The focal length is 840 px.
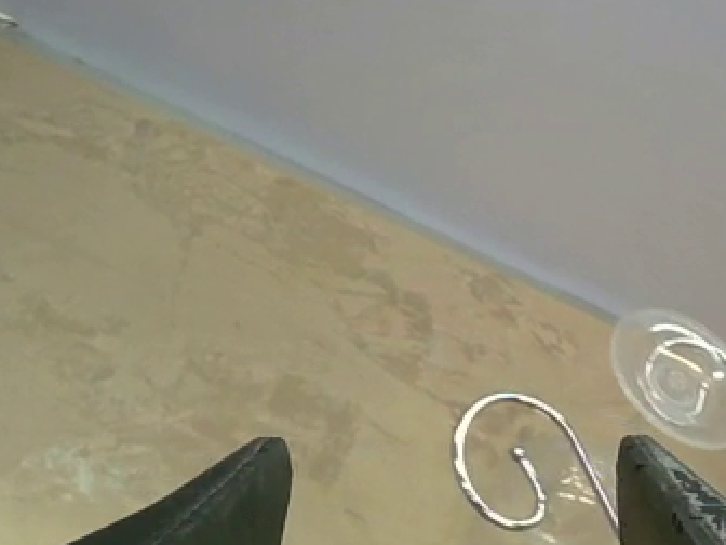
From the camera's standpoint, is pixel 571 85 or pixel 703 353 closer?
pixel 703 353

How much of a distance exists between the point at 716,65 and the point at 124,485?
0.56 m

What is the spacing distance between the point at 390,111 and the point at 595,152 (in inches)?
7.68

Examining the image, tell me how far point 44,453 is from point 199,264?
0.652 ft

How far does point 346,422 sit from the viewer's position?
0.67 m

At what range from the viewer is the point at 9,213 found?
66.8 centimetres

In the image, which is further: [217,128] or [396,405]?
[217,128]

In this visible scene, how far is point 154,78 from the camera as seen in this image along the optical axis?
0.81 metres

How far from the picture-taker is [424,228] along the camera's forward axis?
2.789 feet

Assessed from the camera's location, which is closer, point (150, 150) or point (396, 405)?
point (396, 405)

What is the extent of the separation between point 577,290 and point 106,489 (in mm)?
523

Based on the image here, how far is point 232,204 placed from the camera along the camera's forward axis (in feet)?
2.50

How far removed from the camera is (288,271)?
743 millimetres

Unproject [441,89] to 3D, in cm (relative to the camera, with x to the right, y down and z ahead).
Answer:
(7.2, -16.3, 76.1)

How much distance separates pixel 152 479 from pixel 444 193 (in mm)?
404

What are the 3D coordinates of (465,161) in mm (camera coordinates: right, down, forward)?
(100, -107, 810)

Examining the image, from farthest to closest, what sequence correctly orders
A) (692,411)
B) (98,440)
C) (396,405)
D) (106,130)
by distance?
1. (106,130)
2. (396,405)
3. (98,440)
4. (692,411)

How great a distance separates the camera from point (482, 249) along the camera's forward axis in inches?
34.07

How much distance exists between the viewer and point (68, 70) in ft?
2.56

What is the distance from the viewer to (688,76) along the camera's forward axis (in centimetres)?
69.8

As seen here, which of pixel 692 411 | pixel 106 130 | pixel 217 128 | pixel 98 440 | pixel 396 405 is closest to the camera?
pixel 692 411

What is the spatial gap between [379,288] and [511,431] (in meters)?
0.18

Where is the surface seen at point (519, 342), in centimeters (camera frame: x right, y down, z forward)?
(15.3, 6.9, 80.7)
